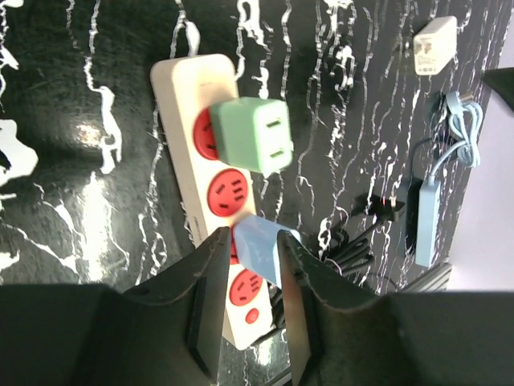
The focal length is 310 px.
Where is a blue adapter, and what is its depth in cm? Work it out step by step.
Position in the image: (261, 245)
Edges: (251, 271), (273, 222)
Apparent size = √((273 - 251)² + (271 - 222)²) = 54 px
Physical size ≈ 4.2 cm
Distance = focal length × physical size / apparent size = 310 × 4.2 / 54 = 24.1 cm
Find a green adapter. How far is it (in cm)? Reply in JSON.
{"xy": [255, 145], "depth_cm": 17.7}
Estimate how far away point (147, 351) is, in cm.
4.6
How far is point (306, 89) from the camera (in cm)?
29.9
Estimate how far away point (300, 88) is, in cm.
29.3
